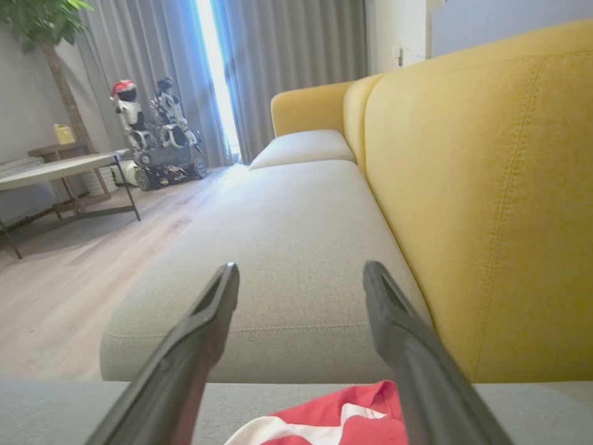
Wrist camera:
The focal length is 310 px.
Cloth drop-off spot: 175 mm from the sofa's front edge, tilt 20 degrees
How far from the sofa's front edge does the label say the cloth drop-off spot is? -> 175 mm
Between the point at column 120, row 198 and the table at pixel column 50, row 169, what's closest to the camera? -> The table at pixel column 50, row 169.
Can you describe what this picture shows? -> A gripper is over a sofa with grey seats and a yellow back, with a red and white cloth below it, and a table, a plant, curtains and robots in the background.
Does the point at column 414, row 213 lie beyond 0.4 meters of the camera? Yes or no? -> Yes.
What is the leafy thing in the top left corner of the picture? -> A tall potted plant or tree
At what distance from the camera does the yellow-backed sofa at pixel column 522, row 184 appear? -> 0.3 meters.
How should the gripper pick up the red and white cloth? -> Pinch a raised fold of the fabric gently and lift it slowly so it doesn't snag on the sofa.
